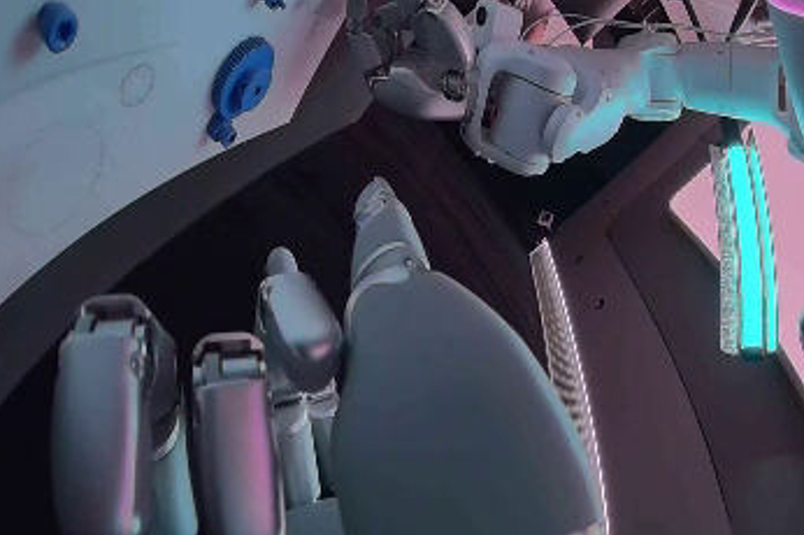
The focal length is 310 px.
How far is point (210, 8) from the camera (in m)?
0.140
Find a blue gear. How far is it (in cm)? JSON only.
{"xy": [245, 77], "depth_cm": 20.3}
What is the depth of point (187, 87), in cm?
17.4
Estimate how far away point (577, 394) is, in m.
1.582
